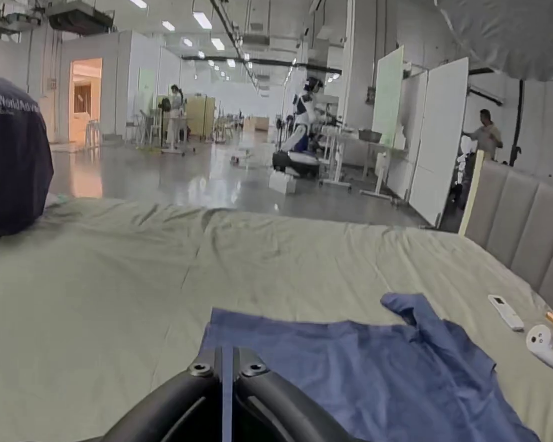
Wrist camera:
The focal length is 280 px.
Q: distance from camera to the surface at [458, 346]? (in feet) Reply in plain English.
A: The distance from the camera to the surface at [458, 346] is 1.4 ft.
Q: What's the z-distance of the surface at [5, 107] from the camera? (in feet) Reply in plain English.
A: Relative to the camera, the surface at [5, 107] sits at a depth of 1.6 ft.
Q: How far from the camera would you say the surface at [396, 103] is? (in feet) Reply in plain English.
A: The scene depth at the surface at [396, 103] is 11.7 ft.
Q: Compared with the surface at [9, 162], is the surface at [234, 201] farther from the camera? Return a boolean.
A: True
